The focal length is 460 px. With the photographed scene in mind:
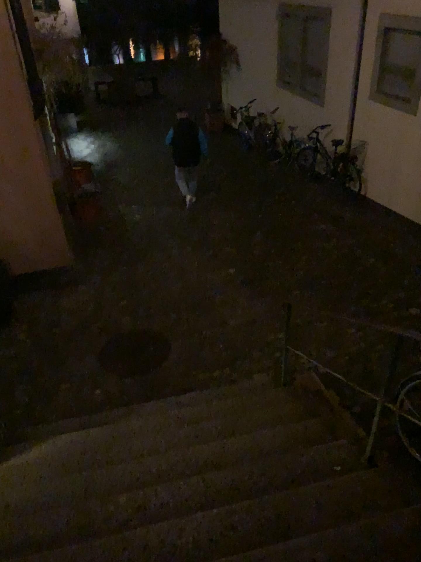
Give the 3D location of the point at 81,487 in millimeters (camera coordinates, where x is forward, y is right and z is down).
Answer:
(2633, -728, 1203)

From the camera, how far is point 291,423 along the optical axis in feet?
10.0

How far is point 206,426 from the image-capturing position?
3225 mm

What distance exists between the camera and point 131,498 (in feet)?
7.95

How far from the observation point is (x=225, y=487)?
2.41 m

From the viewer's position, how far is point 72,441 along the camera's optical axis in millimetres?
3322

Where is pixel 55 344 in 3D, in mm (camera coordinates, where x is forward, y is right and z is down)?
(4727, -1575, 709)

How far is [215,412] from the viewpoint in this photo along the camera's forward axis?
3459 millimetres

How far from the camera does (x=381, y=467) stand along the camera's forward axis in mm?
2410

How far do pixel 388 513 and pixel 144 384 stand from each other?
257 cm

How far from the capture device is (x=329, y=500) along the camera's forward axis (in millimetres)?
2158

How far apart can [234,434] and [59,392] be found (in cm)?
187

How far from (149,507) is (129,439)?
92cm

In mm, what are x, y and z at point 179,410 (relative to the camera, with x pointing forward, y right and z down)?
(3594, -230, 1048)

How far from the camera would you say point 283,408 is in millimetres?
3355
